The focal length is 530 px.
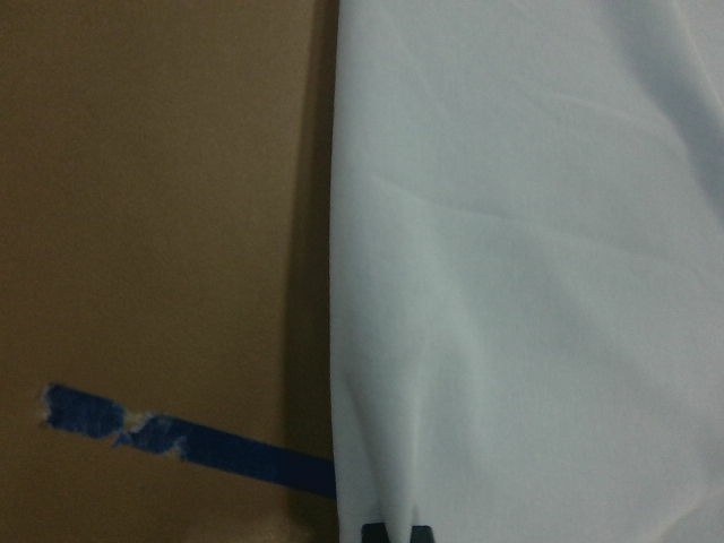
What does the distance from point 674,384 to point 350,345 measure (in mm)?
174

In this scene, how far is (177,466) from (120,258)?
0.195ft

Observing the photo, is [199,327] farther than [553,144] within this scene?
No

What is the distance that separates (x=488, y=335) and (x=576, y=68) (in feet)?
0.394

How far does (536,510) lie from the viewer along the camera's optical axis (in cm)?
20.2

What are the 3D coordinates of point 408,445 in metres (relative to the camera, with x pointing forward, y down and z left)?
(0.162, 0.053, -0.014)

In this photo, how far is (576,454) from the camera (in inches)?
8.39

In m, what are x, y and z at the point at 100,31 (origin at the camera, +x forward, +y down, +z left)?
(0.141, -0.065, 0.070)

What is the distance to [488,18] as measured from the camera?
19.9 cm

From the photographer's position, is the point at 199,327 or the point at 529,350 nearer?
the point at 199,327

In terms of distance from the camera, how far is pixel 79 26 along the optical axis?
0.454 feet

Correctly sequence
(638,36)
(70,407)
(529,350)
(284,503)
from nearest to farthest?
(70,407), (284,503), (529,350), (638,36)

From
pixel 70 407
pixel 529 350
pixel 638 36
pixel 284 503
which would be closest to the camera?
pixel 70 407

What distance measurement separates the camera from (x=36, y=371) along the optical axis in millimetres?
132

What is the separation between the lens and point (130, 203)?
143mm

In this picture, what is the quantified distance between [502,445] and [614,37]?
0.599 ft

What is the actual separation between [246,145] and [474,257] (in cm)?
9.0

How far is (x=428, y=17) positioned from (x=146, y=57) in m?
0.098

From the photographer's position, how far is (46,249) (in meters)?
0.134

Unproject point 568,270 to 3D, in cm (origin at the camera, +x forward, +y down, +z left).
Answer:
(21.5, -0.2, -8.4)

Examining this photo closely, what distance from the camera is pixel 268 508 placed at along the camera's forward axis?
0.515 feet

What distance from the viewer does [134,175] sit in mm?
143

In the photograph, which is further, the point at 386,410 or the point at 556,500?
the point at 556,500
